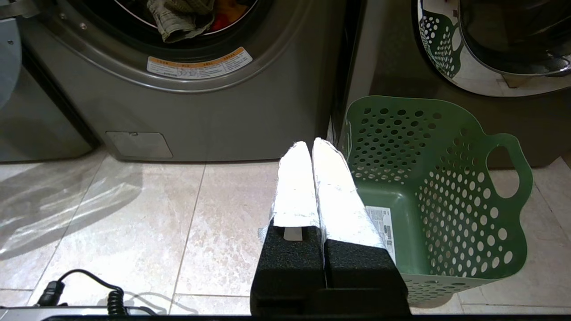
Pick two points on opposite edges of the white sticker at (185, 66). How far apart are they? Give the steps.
Actual size ≈ 24.2 cm
Endpoints: (148, 70), (252, 59)
Size in pixels = sqrt((252 - 148)^2 + (70 - 59)^2) = 105 px
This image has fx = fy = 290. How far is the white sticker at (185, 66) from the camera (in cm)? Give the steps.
Distance = focal length * actual size / size in pixels = 290 * 24.2 / 105 = 66.8 cm
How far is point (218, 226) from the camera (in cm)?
77.1
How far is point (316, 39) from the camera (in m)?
0.589
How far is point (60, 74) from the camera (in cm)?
64.6
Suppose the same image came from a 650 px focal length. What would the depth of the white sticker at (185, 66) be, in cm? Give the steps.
Distance = focal length * actual size / size in pixels = 650 * 24.2 / 105 = 149.8 cm
